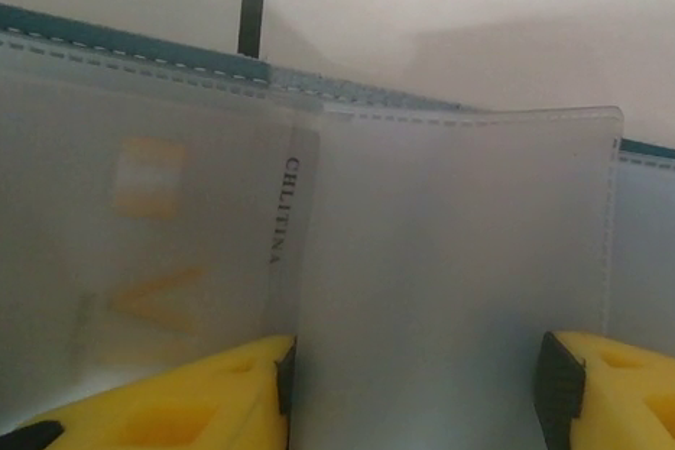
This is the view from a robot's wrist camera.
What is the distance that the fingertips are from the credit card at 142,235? 2.0 in.
